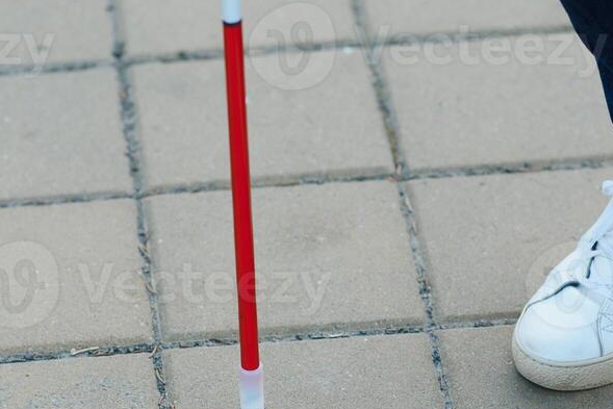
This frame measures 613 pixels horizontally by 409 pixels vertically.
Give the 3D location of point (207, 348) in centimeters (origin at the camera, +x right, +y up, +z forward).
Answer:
(-13, -19, 208)

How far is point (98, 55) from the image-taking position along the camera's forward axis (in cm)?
255

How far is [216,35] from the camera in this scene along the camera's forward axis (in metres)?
2.58

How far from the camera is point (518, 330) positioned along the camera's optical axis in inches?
79.4

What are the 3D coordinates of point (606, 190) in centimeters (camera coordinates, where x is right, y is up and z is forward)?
(40, 2, 205)

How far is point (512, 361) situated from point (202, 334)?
0.42 m

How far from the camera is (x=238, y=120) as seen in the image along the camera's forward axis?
5.43 ft

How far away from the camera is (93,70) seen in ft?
8.29

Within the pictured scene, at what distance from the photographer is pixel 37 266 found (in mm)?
2198

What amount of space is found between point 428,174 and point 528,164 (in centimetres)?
16

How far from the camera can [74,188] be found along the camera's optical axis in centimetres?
232

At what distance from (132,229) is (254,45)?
0.45 meters

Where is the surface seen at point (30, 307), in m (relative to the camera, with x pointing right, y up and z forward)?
(-0.38, -0.14, 2.14)

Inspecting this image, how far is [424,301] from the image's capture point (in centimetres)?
214

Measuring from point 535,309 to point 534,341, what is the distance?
0.16ft

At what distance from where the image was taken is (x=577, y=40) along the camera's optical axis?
8.43 ft
